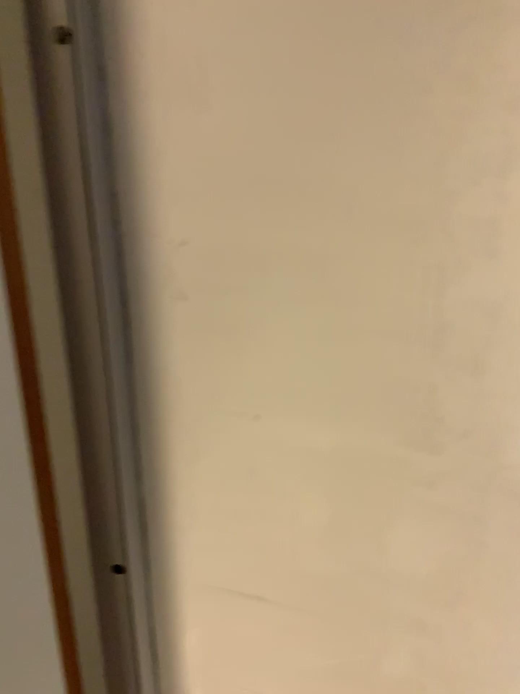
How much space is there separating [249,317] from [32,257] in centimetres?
33

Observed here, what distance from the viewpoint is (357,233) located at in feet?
1.72

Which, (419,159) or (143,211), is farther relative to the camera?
(143,211)

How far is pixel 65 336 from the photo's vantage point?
575 millimetres

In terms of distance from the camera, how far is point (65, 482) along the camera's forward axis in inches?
33.2

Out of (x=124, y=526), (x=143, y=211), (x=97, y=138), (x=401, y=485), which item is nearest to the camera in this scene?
(x=97, y=138)

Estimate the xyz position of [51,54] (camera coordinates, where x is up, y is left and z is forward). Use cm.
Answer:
(26, 19, 52)

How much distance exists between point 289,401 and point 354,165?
0.24 m

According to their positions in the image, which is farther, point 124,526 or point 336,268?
point 124,526

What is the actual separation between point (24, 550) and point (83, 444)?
113 mm

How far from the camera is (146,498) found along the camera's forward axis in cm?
64

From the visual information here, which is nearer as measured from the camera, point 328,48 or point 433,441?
point 328,48

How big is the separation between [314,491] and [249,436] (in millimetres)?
90

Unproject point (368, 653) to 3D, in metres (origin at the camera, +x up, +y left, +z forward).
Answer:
(-0.36, -0.13, 0.66)

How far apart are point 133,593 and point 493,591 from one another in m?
0.39

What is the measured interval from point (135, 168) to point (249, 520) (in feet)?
1.27

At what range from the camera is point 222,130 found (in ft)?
1.70

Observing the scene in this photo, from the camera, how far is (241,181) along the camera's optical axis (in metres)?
0.53

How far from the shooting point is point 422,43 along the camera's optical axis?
0.47 metres

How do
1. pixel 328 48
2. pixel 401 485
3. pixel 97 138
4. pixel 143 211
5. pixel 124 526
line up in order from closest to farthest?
pixel 328 48, pixel 97 138, pixel 143 211, pixel 401 485, pixel 124 526

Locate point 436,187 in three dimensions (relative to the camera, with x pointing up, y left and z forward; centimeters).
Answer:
(13, -15, 50)

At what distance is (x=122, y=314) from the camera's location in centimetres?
58

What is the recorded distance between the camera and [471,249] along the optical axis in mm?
508
